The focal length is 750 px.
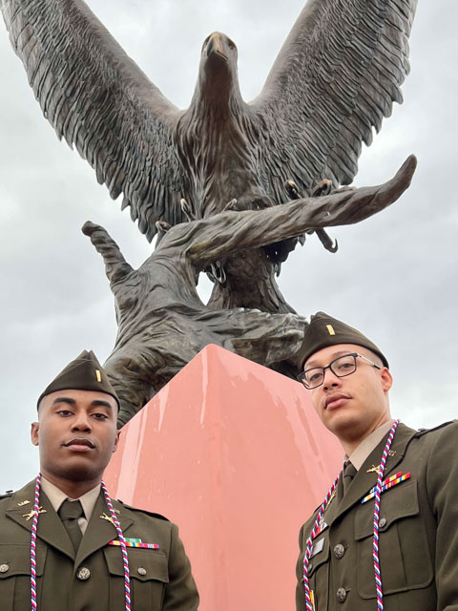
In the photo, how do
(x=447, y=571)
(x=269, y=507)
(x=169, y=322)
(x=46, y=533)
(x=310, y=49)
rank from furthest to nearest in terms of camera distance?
(x=310, y=49)
(x=169, y=322)
(x=269, y=507)
(x=46, y=533)
(x=447, y=571)

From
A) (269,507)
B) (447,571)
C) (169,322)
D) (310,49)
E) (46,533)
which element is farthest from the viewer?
(310,49)

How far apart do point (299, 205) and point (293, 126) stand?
1902 millimetres

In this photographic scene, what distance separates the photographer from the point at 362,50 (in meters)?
5.00

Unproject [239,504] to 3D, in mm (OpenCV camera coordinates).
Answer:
(30, 549, 2074)

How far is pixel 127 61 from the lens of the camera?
510cm

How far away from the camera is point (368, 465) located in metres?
1.37

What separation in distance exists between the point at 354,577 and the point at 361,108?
4.24m

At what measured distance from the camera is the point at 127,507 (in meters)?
1.54

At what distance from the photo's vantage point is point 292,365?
3.27 metres

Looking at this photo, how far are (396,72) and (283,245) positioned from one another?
1.75 metres

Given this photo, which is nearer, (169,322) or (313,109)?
(169,322)

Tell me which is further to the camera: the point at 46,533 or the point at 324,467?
the point at 324,467

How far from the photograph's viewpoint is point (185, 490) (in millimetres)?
2145

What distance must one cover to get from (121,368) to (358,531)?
1886 mm

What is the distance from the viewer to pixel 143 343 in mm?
3111

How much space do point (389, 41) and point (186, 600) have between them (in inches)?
176

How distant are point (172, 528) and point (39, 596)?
0.31 m

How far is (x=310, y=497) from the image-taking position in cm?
226

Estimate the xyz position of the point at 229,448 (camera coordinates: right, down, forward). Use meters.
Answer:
(0.00, 0.41, 2.17)

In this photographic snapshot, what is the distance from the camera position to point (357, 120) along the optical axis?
16.6 feet

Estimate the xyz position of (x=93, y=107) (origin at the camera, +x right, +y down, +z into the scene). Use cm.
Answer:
(-91, -133, 504)

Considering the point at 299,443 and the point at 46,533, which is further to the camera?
the point at 299,443
